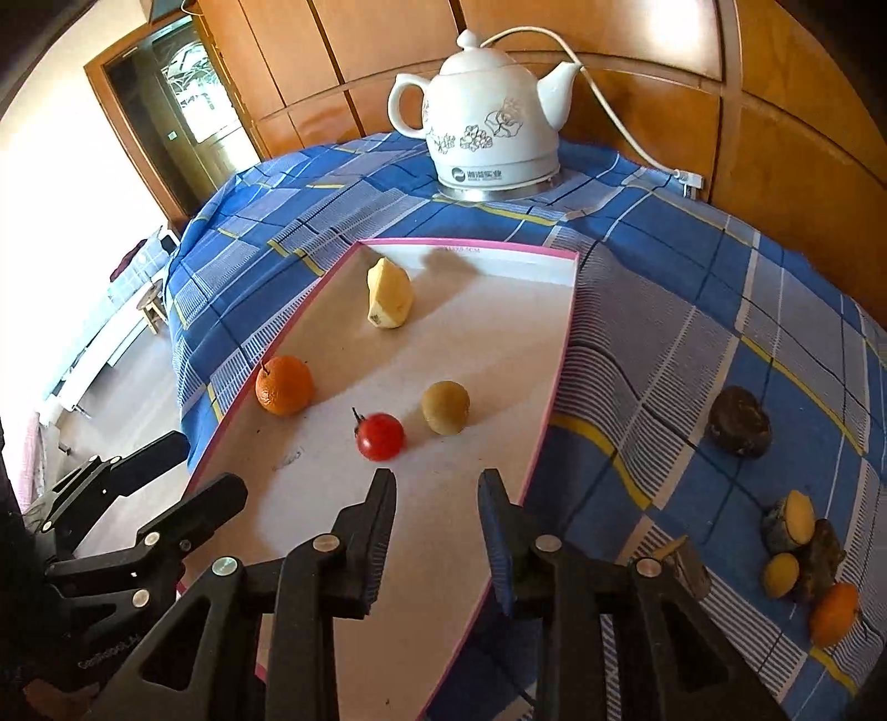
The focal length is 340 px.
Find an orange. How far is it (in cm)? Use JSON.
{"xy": [284, 386], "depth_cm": 19.6}
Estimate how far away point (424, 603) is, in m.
0.139
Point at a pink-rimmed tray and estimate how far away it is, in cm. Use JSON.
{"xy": [491, 314], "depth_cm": 22.6}
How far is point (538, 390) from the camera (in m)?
0.185
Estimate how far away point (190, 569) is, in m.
0.164
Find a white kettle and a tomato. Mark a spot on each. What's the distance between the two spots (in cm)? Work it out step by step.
White kettle: pixel (491, 121), depth ≈ 24.7 cm
Tomato: pixel (380, 431), depth ≈ 17.2 cm
Offset across the image ≈ 28.6 cm
Depth offset = 24.7 − 17.2 = 7.5 cm
Distance = √(offset across the image² + depth offset²) = √(28.6² + 7.5²) = 29.6 cm
